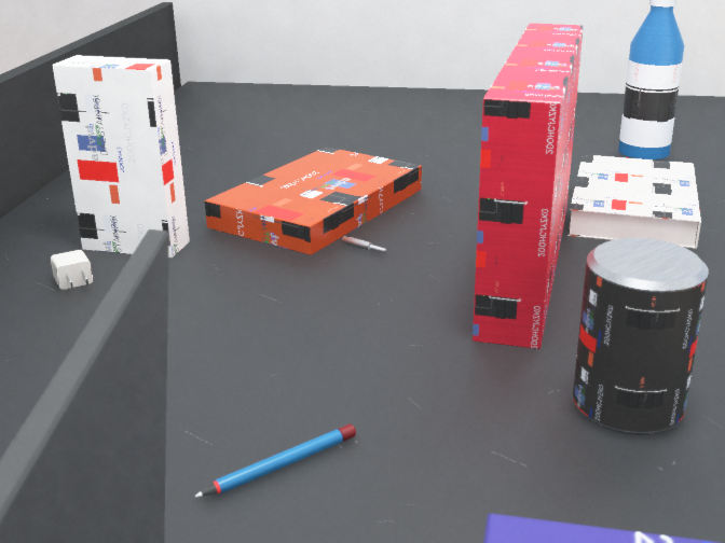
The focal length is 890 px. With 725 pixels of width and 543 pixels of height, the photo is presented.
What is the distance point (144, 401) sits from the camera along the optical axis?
1.071ft

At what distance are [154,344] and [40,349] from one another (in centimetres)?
38.4

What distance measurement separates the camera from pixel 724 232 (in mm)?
866

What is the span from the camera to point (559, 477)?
53.0 centimetres

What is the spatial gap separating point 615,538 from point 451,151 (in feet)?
3.049

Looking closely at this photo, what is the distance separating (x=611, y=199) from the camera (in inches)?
34.37

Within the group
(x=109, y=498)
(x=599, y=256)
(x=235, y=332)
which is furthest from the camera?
(x=235, y=332)

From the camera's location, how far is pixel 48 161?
104.5 cm

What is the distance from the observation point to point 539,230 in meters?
0.627

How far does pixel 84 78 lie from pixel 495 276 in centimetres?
39.4

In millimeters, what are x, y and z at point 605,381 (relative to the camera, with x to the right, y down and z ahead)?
(154, 70, 557)

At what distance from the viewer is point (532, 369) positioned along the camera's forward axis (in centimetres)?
64.2

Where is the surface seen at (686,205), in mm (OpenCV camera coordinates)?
(317, -65, 857)

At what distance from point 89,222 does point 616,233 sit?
0.498 meters

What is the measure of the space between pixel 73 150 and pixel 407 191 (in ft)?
1.123

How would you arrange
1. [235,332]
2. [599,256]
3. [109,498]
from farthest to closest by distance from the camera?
[235,332]
[599,256]
[109,498]

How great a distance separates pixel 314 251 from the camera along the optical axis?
0.832 m

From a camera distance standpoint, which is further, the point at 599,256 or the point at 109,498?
the point at 599,256

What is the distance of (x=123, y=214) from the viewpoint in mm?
820

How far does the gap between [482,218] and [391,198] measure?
11.95 inches

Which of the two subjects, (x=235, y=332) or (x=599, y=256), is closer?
(x=599, y=256)

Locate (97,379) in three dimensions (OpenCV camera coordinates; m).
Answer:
(-0.076, 0.031, 0.260)
